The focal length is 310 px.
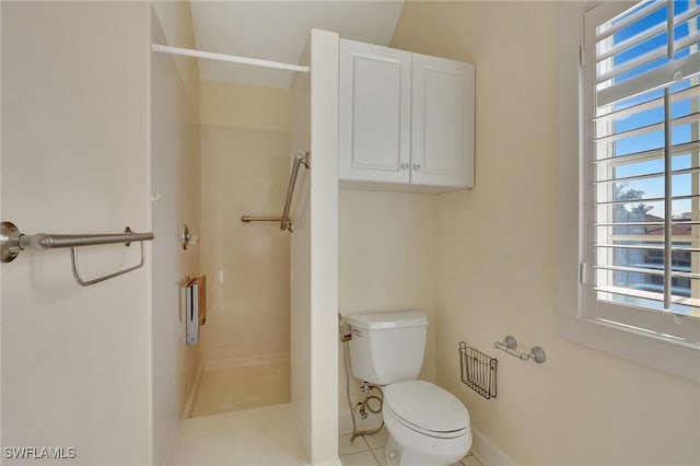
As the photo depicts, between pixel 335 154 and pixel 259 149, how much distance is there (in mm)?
1484

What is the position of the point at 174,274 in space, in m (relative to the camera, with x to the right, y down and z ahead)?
(-0.89, 0.21, 1.59)

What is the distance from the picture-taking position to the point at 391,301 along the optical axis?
192cm

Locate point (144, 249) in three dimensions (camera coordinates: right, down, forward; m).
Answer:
(-0.76, 0.06, 1.17)

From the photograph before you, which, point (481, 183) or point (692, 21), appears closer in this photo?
point (692, 21)

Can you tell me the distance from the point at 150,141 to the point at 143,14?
1.55 feet

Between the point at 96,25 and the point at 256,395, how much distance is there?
2157 millimetres

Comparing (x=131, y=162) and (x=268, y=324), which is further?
(x=268, y=324)

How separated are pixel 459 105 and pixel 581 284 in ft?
3.43

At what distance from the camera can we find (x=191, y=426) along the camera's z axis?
1672 mm

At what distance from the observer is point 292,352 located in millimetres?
1920

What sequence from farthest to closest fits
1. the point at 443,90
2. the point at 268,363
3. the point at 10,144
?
the point at 268,363
the point at 443,90
the point at 10,144

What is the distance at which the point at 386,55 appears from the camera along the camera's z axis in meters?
1.56

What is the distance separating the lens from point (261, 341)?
267cm

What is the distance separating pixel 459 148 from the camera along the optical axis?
167 cm

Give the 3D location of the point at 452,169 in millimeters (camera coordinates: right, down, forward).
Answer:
(542, -339, 1663)

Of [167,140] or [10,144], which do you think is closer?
[10,144]

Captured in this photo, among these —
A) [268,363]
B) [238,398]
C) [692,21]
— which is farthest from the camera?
[268,363]

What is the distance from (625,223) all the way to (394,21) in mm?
2026

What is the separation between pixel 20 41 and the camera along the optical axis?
617 mm

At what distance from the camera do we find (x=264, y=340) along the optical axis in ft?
8.77

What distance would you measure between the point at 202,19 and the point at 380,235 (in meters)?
1.88

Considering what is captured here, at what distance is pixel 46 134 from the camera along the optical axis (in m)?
0.70
